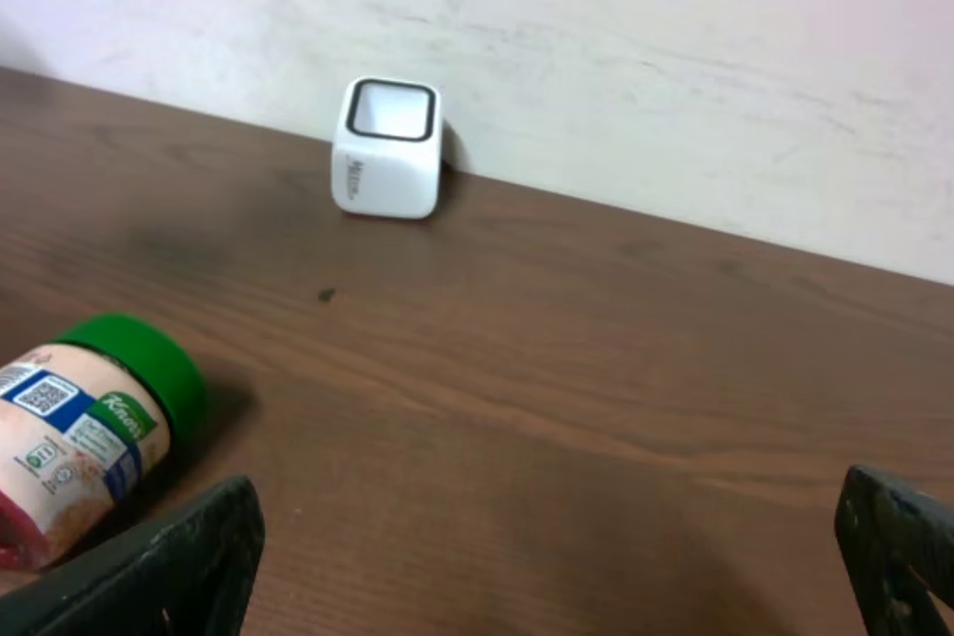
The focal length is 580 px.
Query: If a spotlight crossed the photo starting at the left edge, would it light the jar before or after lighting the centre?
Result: before
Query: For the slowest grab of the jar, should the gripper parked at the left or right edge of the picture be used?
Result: right
